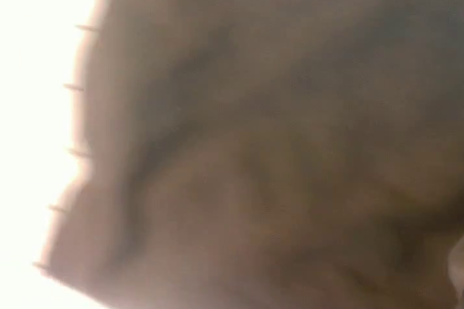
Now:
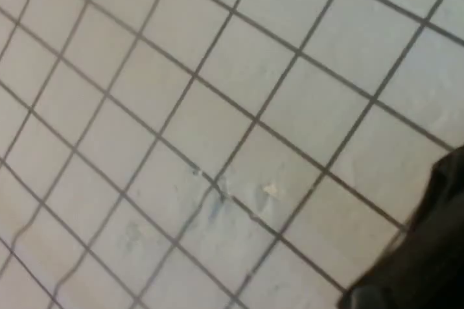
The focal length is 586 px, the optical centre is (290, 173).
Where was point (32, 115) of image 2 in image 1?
out of view
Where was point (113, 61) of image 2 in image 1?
out of view
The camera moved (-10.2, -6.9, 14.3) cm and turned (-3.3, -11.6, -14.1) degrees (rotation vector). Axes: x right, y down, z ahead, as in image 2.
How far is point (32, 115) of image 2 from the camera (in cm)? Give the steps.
In image 1: out of view, so can't triangulate
Depth ≈ 30.5 cm
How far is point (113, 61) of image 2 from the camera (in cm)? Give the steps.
In image 1: out of view, so can't triangulate
Depth ≈ 28.0 cm
